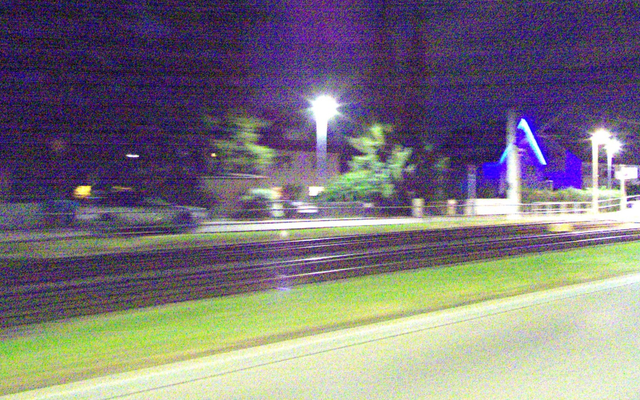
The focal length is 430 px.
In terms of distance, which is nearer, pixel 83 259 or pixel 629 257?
pixel 629 257

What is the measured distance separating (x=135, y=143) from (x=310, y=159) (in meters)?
21.8

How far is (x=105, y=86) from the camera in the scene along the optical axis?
18094 mm

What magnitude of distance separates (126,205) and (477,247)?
36.0ft

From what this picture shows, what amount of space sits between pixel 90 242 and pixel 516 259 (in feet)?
35.9

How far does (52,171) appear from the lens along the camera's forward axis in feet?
68.8

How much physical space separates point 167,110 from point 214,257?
403 inches

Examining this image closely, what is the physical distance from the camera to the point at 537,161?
6290 centimetres

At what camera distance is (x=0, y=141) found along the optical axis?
54.4ft

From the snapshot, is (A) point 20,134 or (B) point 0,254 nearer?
(B) point 0,254

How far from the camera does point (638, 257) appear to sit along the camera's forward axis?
8.60 m

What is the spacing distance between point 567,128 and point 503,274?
76.3 metres

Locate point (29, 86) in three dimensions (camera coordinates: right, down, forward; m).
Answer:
(-12.70, -4.74, 18.06)

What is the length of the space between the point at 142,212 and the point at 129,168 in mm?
9120

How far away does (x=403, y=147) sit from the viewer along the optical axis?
87.0 ft

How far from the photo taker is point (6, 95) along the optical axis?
17082 millimetres

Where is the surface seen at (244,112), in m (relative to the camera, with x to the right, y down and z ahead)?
(-3.76, -4.19, 20.94)

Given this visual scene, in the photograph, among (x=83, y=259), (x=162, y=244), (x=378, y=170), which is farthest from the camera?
(x=378, y=170)

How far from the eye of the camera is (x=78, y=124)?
59.5 ft

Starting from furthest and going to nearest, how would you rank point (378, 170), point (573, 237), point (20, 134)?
point (378, 170), point (20, 134), point (573, 237)

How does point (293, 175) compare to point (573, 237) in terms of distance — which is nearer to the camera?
point (573, 237)

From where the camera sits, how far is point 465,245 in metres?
12.4

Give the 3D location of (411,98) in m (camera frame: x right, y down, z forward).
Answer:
(6.07, -6.55, 28.64)
